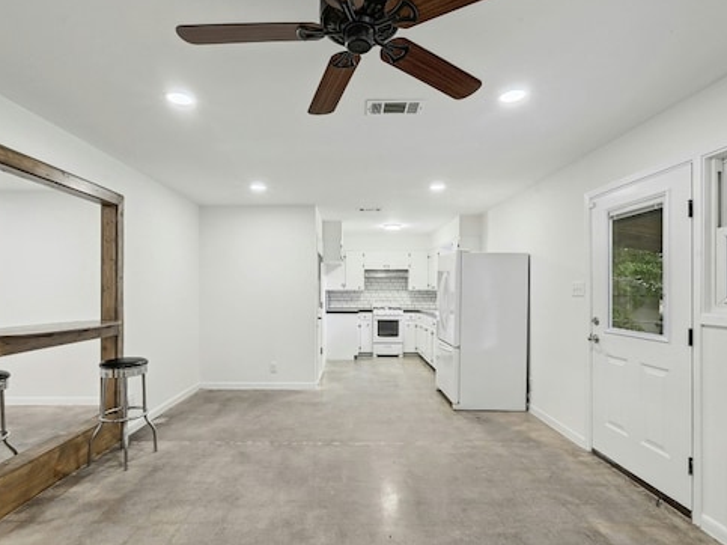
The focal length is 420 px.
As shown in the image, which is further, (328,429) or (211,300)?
(211,300)

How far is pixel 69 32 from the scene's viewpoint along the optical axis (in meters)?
1.73

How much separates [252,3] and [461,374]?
12.8 ft

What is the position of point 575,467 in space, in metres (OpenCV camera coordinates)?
(1.54, 1.42, 3.09)

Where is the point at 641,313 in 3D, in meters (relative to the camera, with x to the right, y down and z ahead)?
(1.86, 0.28, 2.90)

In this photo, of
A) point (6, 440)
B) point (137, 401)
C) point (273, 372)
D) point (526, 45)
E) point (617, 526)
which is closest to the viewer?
point (526, 45)

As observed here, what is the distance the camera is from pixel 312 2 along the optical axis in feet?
5.32

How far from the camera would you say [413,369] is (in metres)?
6.77

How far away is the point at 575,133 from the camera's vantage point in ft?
9.83

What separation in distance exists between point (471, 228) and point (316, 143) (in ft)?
12.2

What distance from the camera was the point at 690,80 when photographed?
2.28 meters

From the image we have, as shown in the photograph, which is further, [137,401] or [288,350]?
[288,350]

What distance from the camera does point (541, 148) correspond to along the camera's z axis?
10.9 ft

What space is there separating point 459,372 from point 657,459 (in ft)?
6.64

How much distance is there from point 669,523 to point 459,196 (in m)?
3.54

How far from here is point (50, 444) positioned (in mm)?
2651

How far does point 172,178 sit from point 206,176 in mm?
377

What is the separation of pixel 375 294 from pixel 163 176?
18.1 ft

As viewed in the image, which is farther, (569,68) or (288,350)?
(288,350)

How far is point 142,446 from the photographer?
3.34 meters

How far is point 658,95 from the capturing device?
2.43 meters

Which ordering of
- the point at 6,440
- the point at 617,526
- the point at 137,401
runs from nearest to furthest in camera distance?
the point at 617,526
the point at 6,440
the point at 137,401

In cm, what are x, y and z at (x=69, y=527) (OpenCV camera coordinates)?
(-160, 139, 216)
